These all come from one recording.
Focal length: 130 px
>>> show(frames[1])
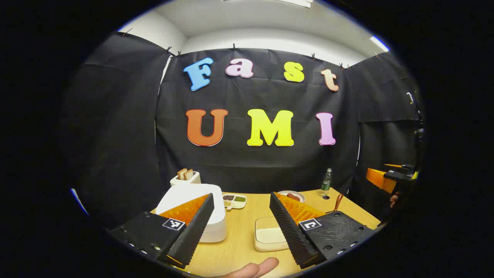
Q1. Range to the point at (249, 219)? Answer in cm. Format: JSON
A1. {"estimate_cm": 45.5}

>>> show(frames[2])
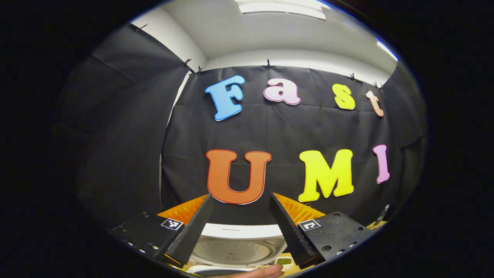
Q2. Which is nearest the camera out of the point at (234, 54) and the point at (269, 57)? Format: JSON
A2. {"estimate": "point at (269, 57)"}

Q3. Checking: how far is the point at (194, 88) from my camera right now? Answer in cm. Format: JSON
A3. {"estimate_cm": 71.2}

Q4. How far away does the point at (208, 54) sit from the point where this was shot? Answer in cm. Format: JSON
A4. {"estimate_cm": 120.9}

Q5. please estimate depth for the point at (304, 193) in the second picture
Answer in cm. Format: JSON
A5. {"estimate_cm": 45.9}

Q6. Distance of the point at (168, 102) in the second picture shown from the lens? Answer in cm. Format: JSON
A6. {"estimate_cm": 58.4}

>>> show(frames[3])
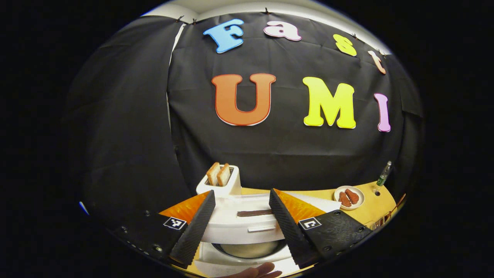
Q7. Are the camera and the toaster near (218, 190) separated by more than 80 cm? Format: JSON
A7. {"estimate": false}

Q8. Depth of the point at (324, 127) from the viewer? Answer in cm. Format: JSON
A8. {"estimate_cm": 51.6}

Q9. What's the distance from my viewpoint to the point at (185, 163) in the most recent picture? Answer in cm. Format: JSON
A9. {"estimate_cm": 65.4}

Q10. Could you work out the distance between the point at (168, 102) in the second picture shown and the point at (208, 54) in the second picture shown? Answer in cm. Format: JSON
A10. {"estimate_cm": 124.3}

